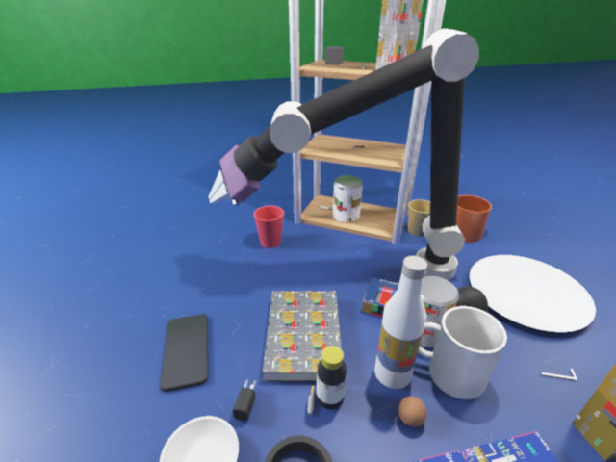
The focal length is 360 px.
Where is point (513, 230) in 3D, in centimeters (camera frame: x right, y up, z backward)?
(54.9, 0.1, -96.5)

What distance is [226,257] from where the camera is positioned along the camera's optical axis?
2.845ft

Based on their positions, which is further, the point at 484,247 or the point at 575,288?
the point at 484,247

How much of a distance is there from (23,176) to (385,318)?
136.1 cm

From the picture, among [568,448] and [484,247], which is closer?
[568,448]

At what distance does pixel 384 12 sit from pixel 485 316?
58.8 cm

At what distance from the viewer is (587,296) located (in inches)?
28.73

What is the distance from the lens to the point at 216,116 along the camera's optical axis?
187.3cm

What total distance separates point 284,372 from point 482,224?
24.27 inches

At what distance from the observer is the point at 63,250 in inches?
35.09

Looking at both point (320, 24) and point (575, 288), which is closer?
point (575, 288)

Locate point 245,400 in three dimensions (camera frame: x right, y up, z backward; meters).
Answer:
(-0.091, -0.249, -0.530)

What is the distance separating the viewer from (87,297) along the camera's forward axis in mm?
752

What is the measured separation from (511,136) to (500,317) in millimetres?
1205

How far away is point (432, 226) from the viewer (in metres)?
0.753

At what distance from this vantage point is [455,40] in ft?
1.776

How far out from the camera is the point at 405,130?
1.682 m
